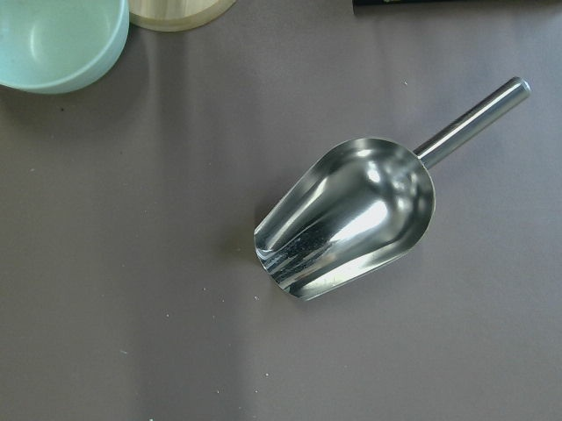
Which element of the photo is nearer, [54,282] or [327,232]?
[327,232]

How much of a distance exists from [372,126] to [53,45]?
0.943 feet

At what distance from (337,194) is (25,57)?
0.950 ft

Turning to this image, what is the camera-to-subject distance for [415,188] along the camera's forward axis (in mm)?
310

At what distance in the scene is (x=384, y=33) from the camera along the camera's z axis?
0.357 m

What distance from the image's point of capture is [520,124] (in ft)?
1.144

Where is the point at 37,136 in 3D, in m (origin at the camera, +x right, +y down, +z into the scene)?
(-0.213, -0.064, 0.353)

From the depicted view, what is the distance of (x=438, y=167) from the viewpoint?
13.65 inches

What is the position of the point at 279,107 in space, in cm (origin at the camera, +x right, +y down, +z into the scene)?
(-0.2, -8.9, 35.3)

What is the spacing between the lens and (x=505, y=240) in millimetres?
341

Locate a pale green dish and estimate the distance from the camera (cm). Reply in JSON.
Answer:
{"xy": [53, 40], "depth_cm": 35.4}

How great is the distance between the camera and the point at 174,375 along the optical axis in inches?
13.22

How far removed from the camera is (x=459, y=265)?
340 mm

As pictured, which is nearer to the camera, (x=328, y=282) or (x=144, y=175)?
(x=328, y=282)

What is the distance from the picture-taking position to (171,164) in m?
0.350

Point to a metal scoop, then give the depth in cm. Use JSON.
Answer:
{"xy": [351, 219], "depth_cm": 32.0}

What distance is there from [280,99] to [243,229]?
0.385ft

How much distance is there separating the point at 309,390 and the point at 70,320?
208 mm
